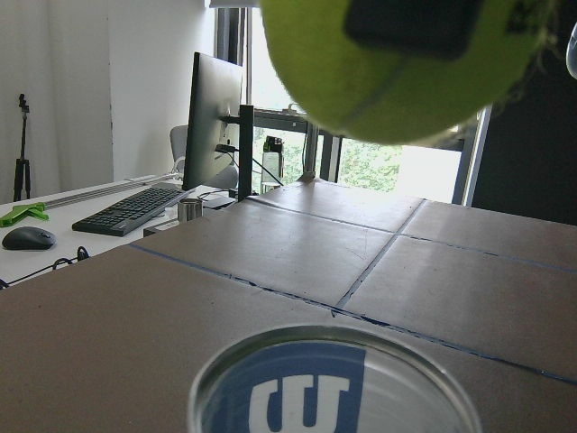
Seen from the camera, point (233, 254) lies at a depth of 75 centimetres.
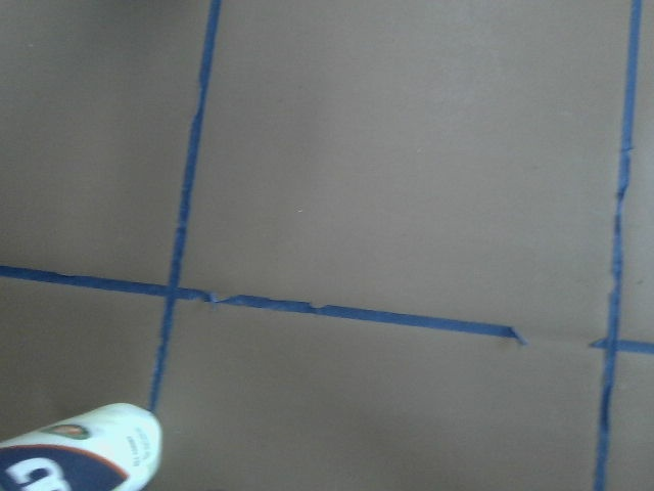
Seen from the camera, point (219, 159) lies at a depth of 44 centimetres.
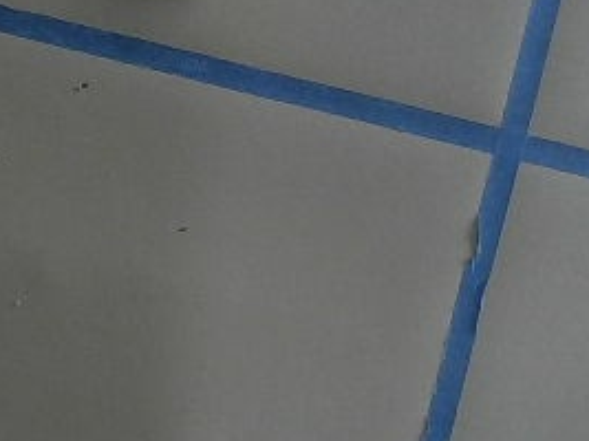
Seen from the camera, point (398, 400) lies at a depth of 38 centimetres.
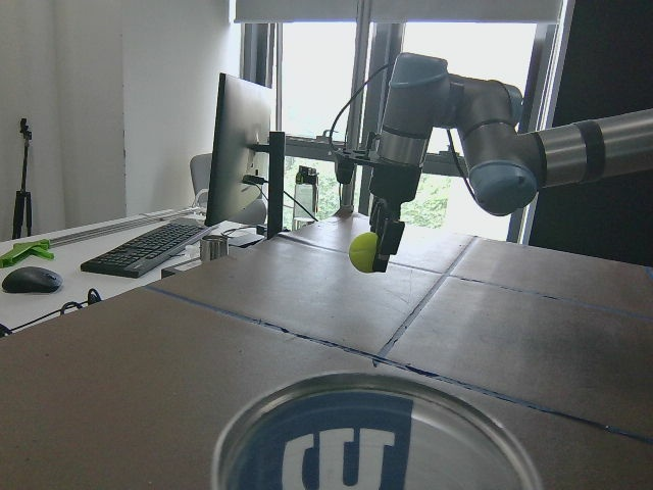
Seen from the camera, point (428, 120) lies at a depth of 63 centimetres.
